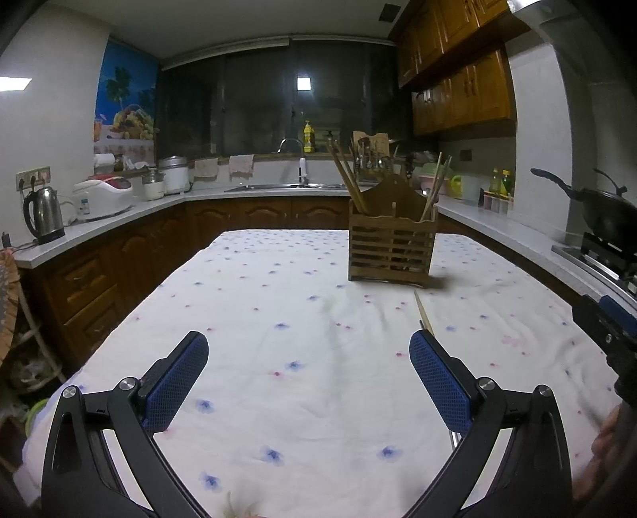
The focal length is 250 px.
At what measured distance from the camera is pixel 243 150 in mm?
1969

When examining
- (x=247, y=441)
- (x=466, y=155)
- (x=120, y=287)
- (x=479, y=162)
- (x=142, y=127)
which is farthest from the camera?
(x=142, y=127)

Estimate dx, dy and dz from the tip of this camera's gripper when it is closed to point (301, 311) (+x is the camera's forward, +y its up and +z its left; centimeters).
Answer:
(20.0, -3.2, 0.7)

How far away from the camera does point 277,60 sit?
5.451 feet

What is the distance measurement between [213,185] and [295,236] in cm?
155.7

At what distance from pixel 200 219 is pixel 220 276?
3.950 feet

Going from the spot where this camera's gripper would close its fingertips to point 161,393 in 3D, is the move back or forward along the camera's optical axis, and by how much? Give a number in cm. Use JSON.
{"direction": "back", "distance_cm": 6.8}

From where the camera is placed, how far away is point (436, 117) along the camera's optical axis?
130.8cm

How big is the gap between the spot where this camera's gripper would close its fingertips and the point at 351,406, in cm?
11.3

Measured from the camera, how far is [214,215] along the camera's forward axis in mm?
1455

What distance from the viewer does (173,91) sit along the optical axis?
1.733m

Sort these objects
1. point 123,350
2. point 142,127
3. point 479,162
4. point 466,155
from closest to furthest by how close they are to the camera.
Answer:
point 123,350, point 479,162, point 466,155, point 142,127

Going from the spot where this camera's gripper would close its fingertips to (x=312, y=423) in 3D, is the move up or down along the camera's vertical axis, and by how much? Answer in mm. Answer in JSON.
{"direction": "down", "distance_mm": 97}

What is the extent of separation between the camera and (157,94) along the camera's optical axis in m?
1.668

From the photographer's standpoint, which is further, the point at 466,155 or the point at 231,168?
the point at 231,168

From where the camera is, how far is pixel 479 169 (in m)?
1.285

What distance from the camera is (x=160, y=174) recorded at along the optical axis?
56.25 inches

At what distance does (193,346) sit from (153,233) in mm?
1310

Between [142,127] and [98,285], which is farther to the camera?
[142,127]

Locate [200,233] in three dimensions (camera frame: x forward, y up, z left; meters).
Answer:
(1.506, 0.186, 0.698)

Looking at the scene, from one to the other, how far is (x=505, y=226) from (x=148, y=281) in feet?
5.242

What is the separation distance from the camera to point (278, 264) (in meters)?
0.485

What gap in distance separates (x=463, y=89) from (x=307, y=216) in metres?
1.233

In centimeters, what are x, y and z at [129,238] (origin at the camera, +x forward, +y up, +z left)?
(93.4, 11.2, 83.2)

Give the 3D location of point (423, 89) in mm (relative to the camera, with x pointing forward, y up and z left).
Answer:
(1398, 1329, -899)

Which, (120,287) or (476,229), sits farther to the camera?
(120,287)

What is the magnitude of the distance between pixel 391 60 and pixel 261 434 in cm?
257.5
